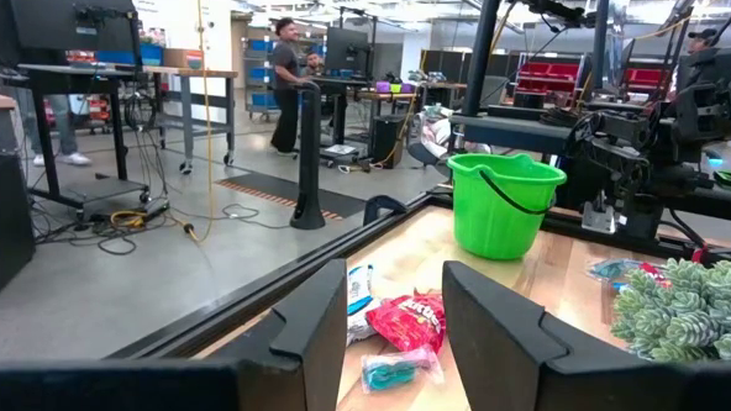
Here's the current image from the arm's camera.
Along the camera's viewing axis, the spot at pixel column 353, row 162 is 4.8 m out.
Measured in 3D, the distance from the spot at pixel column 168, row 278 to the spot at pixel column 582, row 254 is 2.0 m.
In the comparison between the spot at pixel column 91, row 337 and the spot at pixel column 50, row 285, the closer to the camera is the spot at pixel column 91, row 337.
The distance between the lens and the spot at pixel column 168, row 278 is 2.1 m.
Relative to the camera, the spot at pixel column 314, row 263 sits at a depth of 0.5 m.
